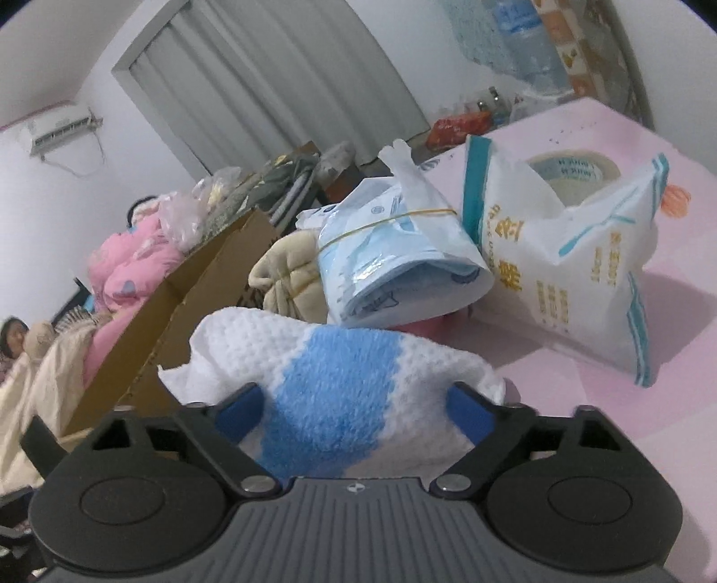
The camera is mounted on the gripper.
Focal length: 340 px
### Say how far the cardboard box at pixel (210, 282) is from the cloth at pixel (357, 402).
0.199 m

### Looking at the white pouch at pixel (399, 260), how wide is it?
0.085 m

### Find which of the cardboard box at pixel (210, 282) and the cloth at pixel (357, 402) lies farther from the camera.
the cardboard box

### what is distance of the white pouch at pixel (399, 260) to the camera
0.162 m

